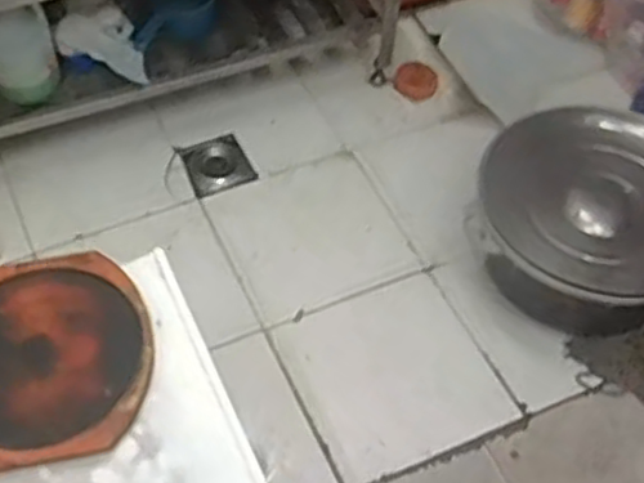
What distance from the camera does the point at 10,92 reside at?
190.4 cm

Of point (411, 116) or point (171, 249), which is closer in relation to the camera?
point (171, 249)

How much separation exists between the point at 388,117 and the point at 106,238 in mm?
773

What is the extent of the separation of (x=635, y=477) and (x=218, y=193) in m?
1.067

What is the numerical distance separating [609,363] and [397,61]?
895 mm

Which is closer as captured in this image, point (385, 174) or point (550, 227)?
point (550, 227)

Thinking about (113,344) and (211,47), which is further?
(211,47)

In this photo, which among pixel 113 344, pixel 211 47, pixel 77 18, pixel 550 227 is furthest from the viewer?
pixel 211 47

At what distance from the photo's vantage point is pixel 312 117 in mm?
2198

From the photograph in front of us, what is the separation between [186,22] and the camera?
2.042 m

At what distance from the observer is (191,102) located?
2145 millimetres

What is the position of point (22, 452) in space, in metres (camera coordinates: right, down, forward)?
(-0.271, 0.191, 0.767)

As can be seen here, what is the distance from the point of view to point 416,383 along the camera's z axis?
1739mm

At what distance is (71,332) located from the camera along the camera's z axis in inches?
33.17

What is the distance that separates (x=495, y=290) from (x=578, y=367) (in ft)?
0.764

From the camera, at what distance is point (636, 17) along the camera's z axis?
6.950 ft

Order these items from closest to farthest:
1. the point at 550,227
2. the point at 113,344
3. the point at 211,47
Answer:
the point at 113,344 → the point at 550,227 → the point at 211,47

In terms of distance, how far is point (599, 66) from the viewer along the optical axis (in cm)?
221.1

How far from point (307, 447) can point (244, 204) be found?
0.616 meters

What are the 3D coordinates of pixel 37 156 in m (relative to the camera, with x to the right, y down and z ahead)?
(-0.692, -0.207, 2.088)

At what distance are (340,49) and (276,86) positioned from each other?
0.182 metres

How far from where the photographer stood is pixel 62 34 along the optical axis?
1.835m

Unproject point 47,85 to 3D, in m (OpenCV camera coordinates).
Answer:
(-0.607, -0.344, 1.895)
